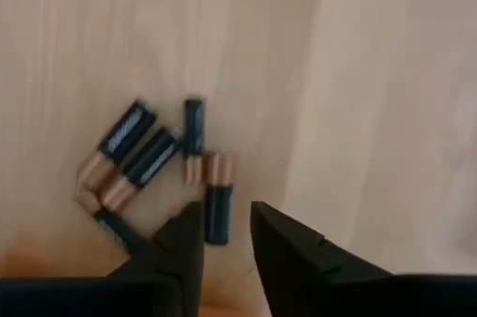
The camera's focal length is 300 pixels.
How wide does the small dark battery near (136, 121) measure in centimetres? The breadth of the small dark battery near (136, 121) is about 1.3cm.
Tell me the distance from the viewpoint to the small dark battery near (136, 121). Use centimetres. From where the picture was taken, the small dark battery near (136, 121) is about 14.3cm away.
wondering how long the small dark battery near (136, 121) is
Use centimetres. Measured end to end, the small dark battery near (136, 121) is approximately 3.0cm.
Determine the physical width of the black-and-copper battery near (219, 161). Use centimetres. The estimated width of the black-and-copper battery near (219, 161) is 1.3cm.
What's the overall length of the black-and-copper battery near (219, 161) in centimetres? Taking its longest dimension, the black-and-copper battery near (219, 161) measures about 4.6cm.
